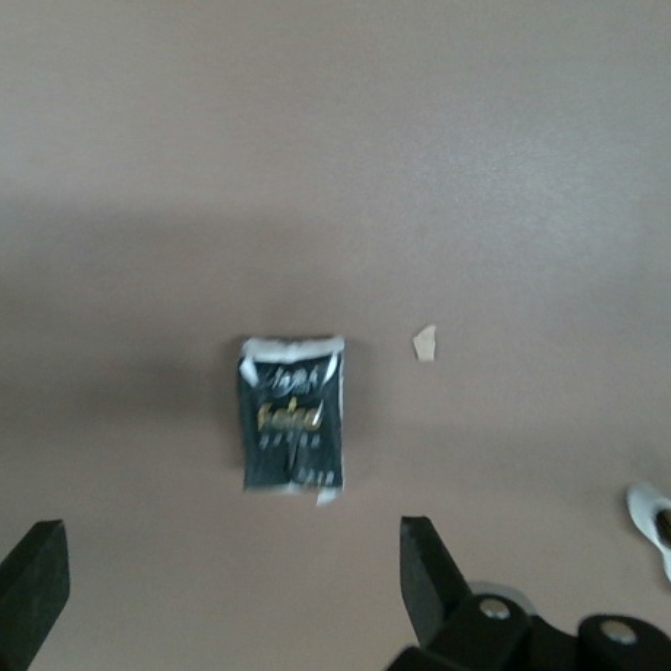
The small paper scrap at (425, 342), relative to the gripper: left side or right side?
Right, as far as I can tell.
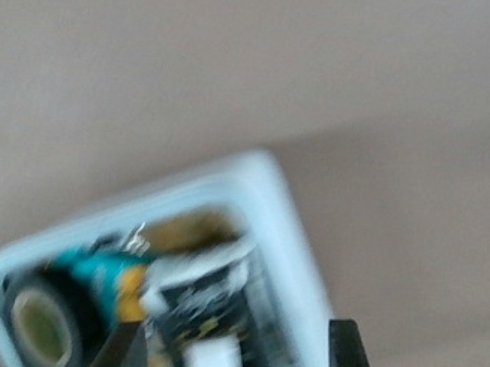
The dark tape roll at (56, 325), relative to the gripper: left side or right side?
Left, as far as I can tell.
